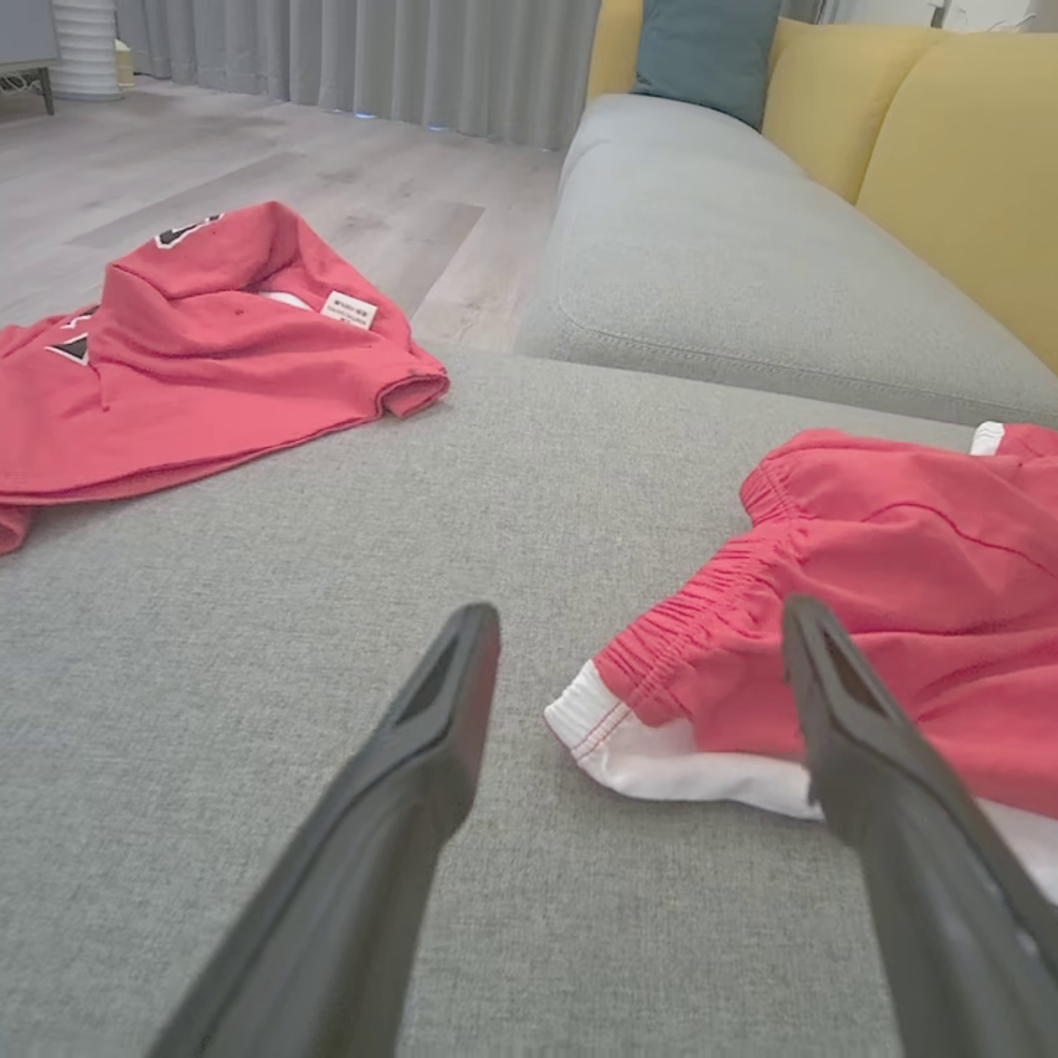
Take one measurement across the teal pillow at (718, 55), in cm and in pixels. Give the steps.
Physical span ≈ 43.9 cm
Opposite edges: (639, 43), (768, 64)
Span in pixels = √((768 - 639)² + (64 - 43)²) = 131 px
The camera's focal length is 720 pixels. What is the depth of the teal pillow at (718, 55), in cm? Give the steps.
Distance = focal length · physical span / span in pixels = 720 · 43.9 / 131 = 241.3 cm
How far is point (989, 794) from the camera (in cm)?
21.0
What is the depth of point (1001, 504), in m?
0.24
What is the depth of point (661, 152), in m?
1.29
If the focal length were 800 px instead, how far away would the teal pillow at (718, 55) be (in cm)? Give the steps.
Distance = focal length · physical span / span in pixels = 800 · 43.9 / 131 = 268.1 cm
